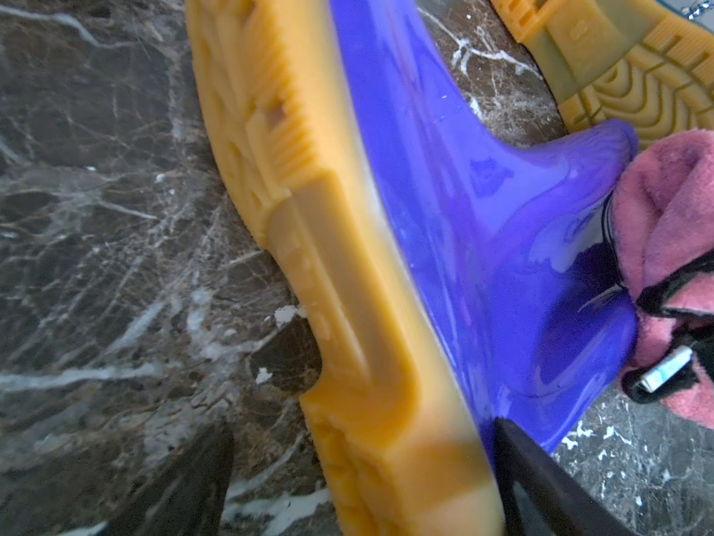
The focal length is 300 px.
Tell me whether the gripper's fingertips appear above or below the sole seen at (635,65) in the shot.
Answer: below
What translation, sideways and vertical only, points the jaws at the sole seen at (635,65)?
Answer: 7.5in right / 4.4in up
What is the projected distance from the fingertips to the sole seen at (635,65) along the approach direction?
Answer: around 7.0in
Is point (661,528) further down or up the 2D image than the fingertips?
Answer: down
